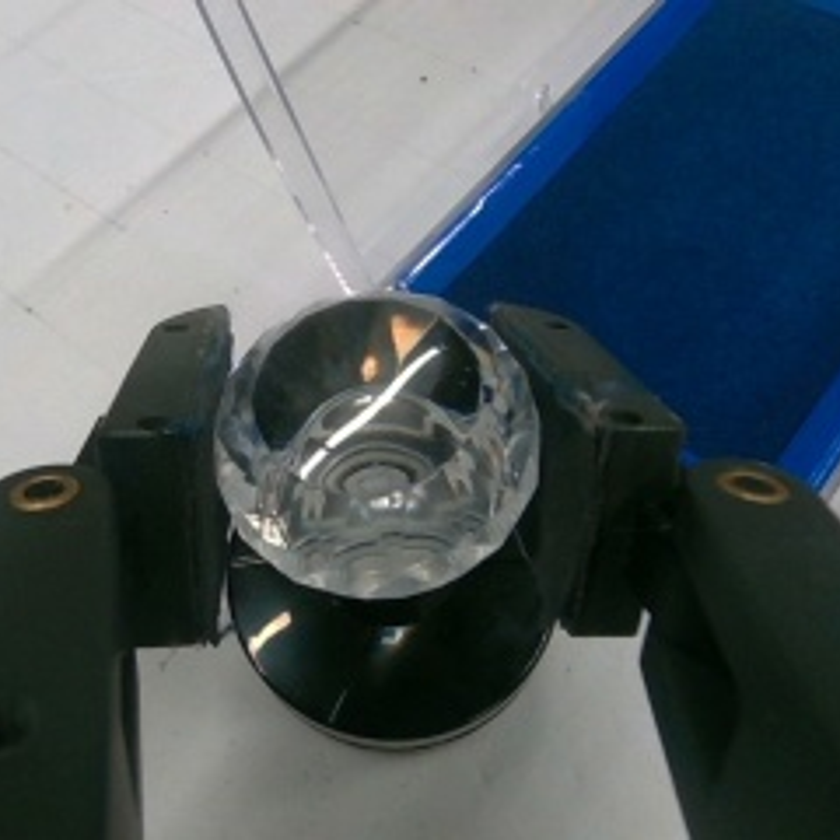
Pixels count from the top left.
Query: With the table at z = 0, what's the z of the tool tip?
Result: About 0.045 m
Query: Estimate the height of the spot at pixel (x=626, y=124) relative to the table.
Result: About 0.016 m
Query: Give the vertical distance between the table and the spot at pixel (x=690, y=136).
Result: About 0.016 m
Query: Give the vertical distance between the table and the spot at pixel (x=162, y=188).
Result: About 0.000 m
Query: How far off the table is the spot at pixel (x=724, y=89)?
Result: About 0.015 m
